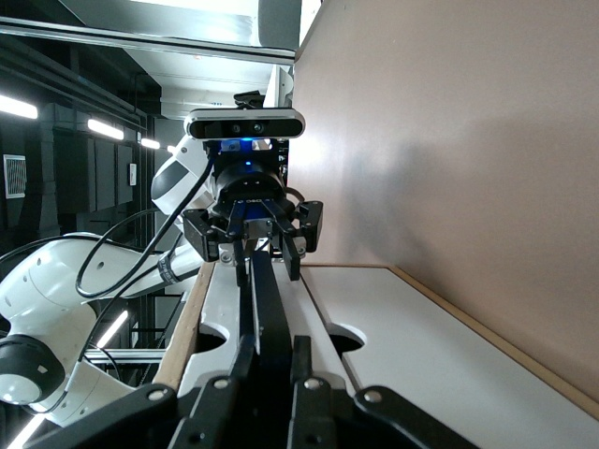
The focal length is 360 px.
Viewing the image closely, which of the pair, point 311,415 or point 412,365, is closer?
point 311,415

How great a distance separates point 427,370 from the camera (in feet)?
0.588

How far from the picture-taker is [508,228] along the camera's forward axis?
0.233 metres

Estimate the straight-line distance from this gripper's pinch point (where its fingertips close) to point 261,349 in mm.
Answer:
25

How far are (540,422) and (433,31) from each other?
12.93 inches

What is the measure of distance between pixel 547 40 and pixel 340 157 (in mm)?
448

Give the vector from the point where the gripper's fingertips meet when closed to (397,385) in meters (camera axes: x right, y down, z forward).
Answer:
(0.055, 0.014, 0.002)

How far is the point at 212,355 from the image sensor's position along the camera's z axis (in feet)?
0.599

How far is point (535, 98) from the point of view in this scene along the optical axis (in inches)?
8.47

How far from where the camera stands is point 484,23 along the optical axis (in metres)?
0.266

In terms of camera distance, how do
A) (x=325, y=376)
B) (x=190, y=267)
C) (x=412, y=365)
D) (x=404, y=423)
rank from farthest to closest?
1. (x=190, y=267)
2. (x=412, y=365)
3. (x=325, y=376)
4. (x=404, y=423)

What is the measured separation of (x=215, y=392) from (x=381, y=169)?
0.386 metres

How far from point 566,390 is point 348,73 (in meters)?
0.562

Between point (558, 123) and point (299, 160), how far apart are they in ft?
3.029

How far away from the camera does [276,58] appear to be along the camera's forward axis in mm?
1307

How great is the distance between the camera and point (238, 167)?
324mm

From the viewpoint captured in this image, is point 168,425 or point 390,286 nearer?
point 168,425

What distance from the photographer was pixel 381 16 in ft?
1.568

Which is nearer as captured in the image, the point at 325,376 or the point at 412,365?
the point at 325,376

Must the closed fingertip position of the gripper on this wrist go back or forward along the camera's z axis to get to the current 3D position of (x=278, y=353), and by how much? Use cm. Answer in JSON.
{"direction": "back", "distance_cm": 2.3}

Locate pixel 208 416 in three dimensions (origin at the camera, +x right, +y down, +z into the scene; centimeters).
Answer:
(-2.6, 5.2, 9.8)

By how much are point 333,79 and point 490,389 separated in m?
0.669

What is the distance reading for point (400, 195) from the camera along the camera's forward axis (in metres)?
0.400

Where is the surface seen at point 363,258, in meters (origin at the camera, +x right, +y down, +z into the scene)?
(0.087, 0.046, 0.509)

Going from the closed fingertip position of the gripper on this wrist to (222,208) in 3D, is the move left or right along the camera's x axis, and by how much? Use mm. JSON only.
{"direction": "left", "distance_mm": 60}

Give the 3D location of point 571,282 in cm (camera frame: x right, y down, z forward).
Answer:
(14.0, 2.9, 18.6)

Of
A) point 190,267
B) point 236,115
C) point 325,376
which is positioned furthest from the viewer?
point 190,267
